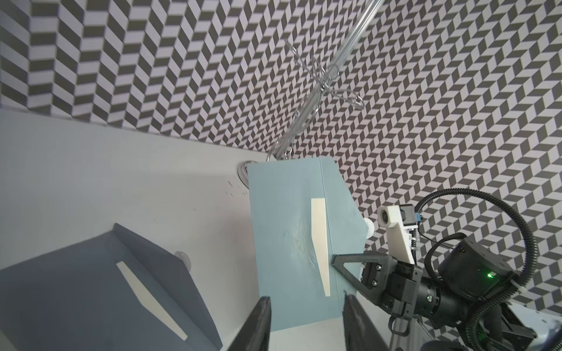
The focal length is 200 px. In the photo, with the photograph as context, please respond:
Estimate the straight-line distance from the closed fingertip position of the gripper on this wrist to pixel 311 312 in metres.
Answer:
0.194

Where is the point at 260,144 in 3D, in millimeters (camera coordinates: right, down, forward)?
(-149, -164, 786)

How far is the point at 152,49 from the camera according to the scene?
38.3 centimetres

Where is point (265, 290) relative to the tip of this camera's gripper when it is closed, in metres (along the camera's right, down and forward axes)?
(-0.042, 0.072, 0.156)

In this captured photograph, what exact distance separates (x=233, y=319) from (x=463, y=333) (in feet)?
1.095

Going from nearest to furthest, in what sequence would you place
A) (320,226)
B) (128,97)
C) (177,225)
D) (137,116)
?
1. (320,226)
2. (177,225)
3. (128,97)
4. (137,116)

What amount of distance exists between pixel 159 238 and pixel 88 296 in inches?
4.07

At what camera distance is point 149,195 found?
14.34 inches

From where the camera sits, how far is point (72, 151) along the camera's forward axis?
1.098ft

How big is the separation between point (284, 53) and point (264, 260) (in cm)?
56.1

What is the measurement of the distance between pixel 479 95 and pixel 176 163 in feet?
2.660

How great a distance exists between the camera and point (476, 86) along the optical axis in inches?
21.38

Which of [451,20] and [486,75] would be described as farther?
[451,20]

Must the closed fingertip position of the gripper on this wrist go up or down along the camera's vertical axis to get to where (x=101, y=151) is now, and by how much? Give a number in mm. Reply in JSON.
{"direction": "up", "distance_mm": 115}

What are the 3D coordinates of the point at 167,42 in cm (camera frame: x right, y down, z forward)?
(-25.9, -27.2, 38.8)

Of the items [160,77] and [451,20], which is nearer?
[160,77]

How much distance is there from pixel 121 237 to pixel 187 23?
0.389 m

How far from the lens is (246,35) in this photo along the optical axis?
1.564ft

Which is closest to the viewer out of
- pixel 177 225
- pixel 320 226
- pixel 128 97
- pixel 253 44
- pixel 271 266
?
pixel 271 266

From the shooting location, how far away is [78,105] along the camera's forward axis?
0.365 meters

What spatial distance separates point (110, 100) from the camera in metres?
0.391

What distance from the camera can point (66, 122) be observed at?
363 mm

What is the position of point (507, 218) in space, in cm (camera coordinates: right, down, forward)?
(55.5, 7.1, 51.9)

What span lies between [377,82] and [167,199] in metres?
0.709

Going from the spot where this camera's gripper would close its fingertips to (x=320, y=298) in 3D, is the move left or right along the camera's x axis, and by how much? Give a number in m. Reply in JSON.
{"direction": "right", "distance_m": 0.029}

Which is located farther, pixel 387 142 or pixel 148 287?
pixel 387 142

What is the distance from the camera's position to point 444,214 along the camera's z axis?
597 millimetres
